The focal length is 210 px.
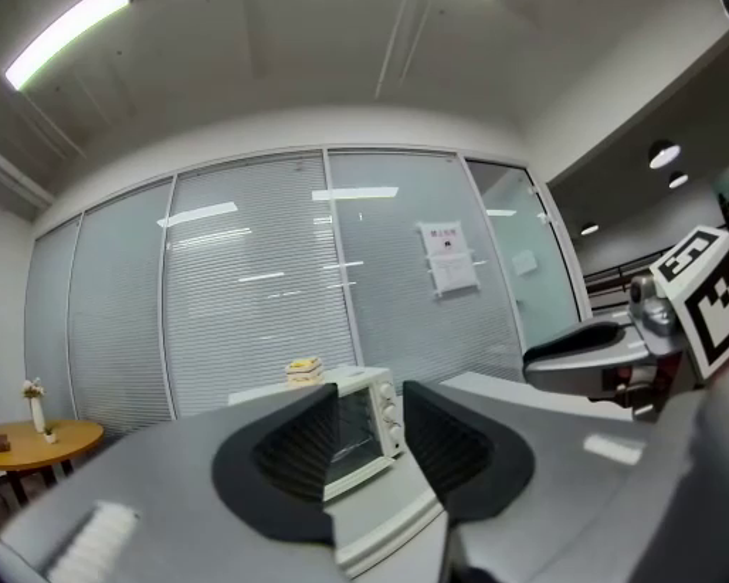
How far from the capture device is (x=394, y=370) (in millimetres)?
1095

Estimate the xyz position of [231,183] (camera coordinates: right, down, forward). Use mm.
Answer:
(-868, -687, 1166)

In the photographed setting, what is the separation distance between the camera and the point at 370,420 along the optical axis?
21.41 inches

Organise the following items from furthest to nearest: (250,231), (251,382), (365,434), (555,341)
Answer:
(250,231) > (251,382) > (365,434) > (555,341)

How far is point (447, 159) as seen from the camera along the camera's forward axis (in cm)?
145.6

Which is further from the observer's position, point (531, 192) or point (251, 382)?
point (531, 192)

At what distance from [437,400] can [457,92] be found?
9.810 feet

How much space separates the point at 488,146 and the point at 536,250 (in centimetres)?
108.7

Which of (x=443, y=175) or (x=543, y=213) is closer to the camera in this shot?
(x=443, y=175)

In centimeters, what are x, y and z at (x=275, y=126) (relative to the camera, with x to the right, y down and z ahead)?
(-68.2, -122.5, 128.5)

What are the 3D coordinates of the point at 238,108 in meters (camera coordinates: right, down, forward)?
(-1.070, -1.503, 1.280)

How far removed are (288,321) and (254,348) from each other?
0.225 m

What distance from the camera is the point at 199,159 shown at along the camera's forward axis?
115.2cm

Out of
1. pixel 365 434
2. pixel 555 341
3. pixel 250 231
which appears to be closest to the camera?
pixel 555 341

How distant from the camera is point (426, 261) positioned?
1243 mm

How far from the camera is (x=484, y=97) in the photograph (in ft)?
5.918

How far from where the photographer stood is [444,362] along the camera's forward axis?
3.754 feet

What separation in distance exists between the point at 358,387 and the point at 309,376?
133 millimetres

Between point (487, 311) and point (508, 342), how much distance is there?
271mm

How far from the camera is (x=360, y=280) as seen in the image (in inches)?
45.72

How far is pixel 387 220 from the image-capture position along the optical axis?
4.128 ft

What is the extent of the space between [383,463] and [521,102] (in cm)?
330.6

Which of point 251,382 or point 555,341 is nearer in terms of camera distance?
point 555,341
